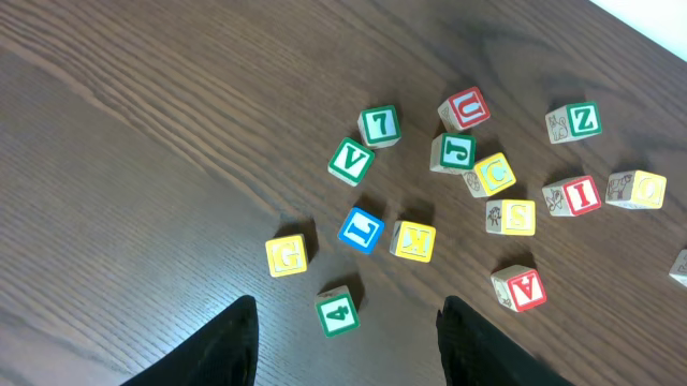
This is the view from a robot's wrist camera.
Q: How far is the blue-framed cube near (361,229) from the end effector fingertips? I need it in centimetres. Number only.
A: 19.6
Q: I need to line up with the pale-yellow-topped cube near (287,253). How far sideways? I need it in centimetres. Number only. Use signs: + is right.
A: -4.8
Q: how far forward must the claw go to be level with the pale-yellow-topped cube near (287,253)
I need it in centimetres. Number only.
A: 16.4
